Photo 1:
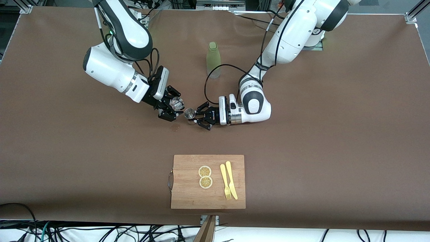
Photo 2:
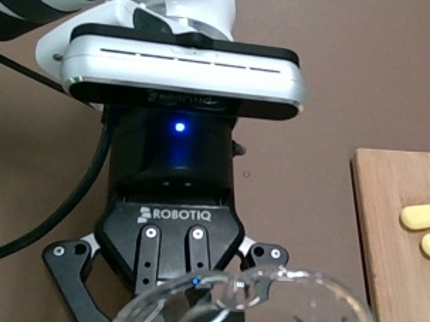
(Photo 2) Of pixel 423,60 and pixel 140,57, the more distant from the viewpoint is pixel 423,60.
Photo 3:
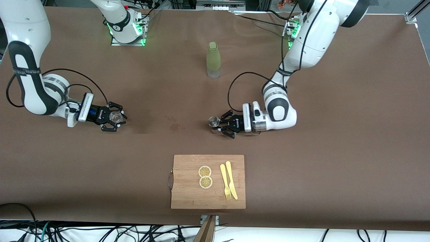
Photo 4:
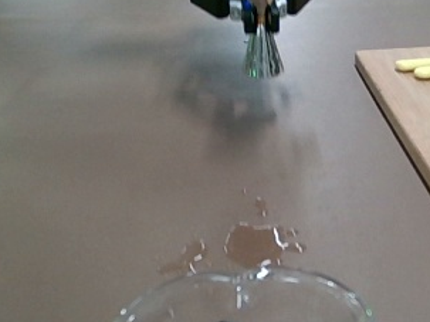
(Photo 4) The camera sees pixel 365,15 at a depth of 33 inches.
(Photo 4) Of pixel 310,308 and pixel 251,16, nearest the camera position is pixel 310,308.
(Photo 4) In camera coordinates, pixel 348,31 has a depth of 31 inches.
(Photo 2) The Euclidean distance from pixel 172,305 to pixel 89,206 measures 13 inches.
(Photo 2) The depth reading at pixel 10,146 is 19 inches.
